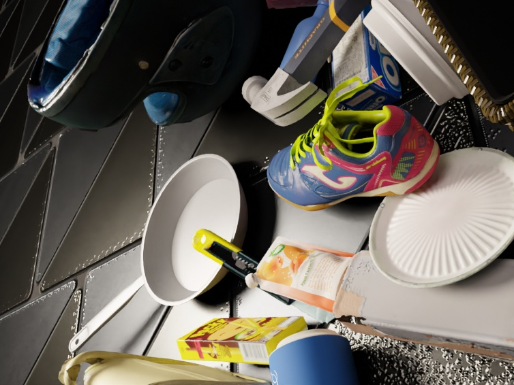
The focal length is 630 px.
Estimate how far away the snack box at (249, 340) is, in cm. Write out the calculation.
Edges: (188, 332), (304, 329)
Real size ≈ 12.5 cm
Apparent size = √((304 − 188)² + (332 − 329)²) = 116 px
Depth = focal length × real size ÷ apparent size = 630 × 12.5 ÷ 116 = 67.9 cm
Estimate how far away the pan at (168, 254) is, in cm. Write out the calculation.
Edges: (192, 158), (75, 353)
Real size ≈ 30.5 cm
Apparent size = √((192 − 75)² + (353 − 158)²) = 227 px
Depth = focal length × real size ÷ apparent size = 630 × 30.5 ÷ 227 = 84.6 cm
